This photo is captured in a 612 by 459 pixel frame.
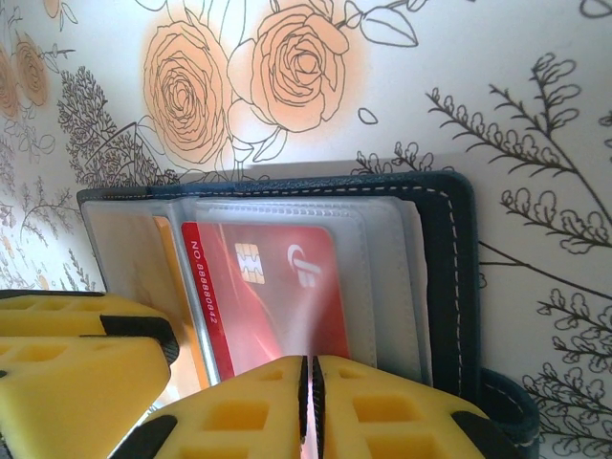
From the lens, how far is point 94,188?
0.159 metres

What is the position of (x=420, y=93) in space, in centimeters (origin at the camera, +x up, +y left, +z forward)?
(2.5, -2.0, 6.8)

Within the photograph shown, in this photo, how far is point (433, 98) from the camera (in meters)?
0.067

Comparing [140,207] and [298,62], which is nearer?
[298,62]

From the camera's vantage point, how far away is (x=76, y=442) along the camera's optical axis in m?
0.090

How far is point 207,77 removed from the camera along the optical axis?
0.099m

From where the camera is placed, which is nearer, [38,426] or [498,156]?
[498,156]

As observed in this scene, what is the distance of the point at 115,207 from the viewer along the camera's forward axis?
0.142 metres

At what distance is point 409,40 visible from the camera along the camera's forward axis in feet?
0.217

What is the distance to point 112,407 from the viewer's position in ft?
0.321

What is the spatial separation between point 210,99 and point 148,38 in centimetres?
3.0

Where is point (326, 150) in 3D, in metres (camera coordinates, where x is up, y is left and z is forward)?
(0.018, -0.004, 0.084)

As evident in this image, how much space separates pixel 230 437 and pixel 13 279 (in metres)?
0.322

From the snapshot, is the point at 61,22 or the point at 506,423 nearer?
the point at 506,423

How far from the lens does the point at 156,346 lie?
0.362ft

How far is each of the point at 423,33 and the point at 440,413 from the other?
0.065 metres

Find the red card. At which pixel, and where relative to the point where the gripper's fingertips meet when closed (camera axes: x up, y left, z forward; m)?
(277, 297), offset (0.018, 0.009, 0.002)
